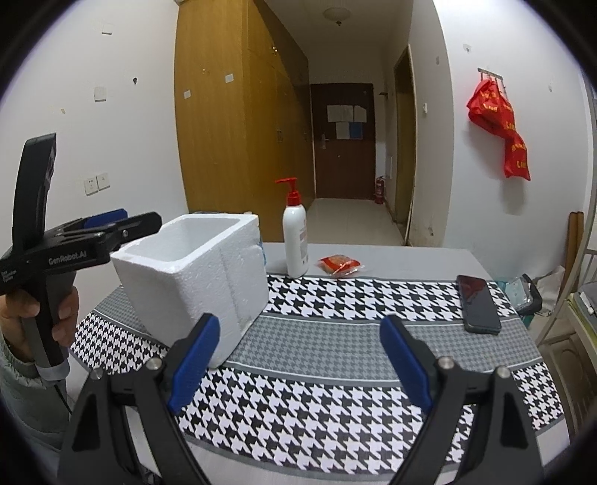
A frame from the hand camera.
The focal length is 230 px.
From pixel (306, 413), how far is pixel (419, 157)? (in mm) Tell me briefly.
The distance from pixel (306, 413) to pixel (419, 157) is 2011 mm.
Which is further off, pixel (412, 305) or pixel (419, 157)? Tell me briefly.
Of pixel (412, 305) and pixel (419, 157), the camera is farther from pixel (419, 157).
For this image, determine the depth of pixel (374, 210). (in mm) Tell me briefly.
The distance between the lens and pixel (374, 210) is 3258 mm.
How much distance separates the camera from pixel (412, 341)? (in mm) Tell me briefly.
The depth of pixel (412, 341) is 84 mm.
Looking at this photo, is pixel (361, 89) or pixel (446, 90) farther from where the picture was taken? Tell me briefly.
Of pixel (361, 89) and pixel (446, 90), the more distant from the viewpoint is pixel (361, 89).
